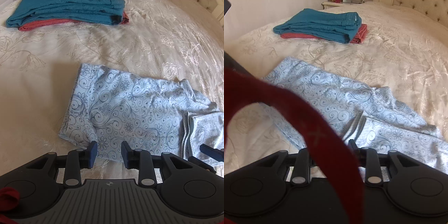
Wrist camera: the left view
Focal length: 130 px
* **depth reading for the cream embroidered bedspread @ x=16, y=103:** 15.7 centimetres
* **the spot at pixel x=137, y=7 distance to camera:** 37.9 centimetres
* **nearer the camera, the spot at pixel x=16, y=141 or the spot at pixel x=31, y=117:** the spot at pixel x=16, y=141
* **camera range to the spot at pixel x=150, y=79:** 22.4 centimetres
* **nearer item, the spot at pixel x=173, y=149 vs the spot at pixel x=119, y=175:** the spot at pixel x=119, y=175
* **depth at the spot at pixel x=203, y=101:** 26.9 centimetres
